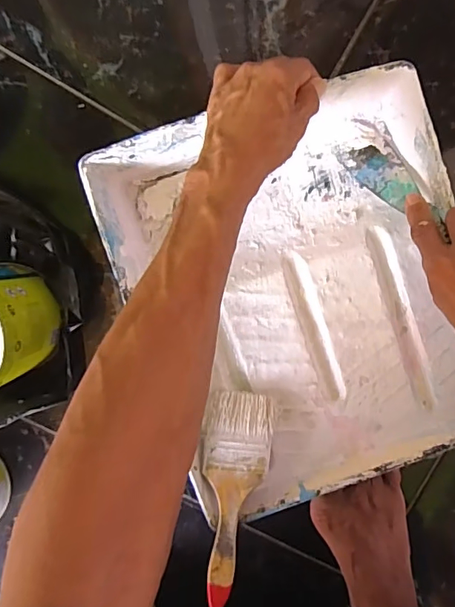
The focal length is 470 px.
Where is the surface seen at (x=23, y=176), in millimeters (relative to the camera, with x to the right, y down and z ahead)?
(-184, -119, 477)

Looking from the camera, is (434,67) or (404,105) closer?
(404,105)

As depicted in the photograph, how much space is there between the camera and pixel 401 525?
0.466 m

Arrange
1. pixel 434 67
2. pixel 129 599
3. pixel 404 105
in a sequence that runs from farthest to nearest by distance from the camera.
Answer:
pixel 434 67, pixel 404 105, pixel 129 599

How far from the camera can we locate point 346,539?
44.6cm

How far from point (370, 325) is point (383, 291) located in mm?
36

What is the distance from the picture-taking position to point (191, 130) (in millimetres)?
399

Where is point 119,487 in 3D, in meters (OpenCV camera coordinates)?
(-0.046, 0.084, 0.224)

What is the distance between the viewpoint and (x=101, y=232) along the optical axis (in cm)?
40.6

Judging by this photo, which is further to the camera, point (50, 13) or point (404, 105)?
point (50, 13)

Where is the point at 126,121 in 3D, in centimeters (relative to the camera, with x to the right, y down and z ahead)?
(-8.9, -17.2, 46.3)

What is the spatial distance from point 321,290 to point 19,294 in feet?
0.843

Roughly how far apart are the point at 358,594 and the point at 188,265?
372 millimetres

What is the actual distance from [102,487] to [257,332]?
0.246m

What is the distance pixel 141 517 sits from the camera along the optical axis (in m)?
0.229

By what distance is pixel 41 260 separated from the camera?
466mm

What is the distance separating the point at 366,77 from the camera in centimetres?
38.4

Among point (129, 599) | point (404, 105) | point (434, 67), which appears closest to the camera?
point (129, 599)

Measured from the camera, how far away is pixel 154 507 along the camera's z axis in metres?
0.235

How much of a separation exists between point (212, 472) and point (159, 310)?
221mm

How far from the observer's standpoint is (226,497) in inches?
16.52

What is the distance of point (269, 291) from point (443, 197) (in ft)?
0.582

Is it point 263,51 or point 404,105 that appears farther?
point 263,51
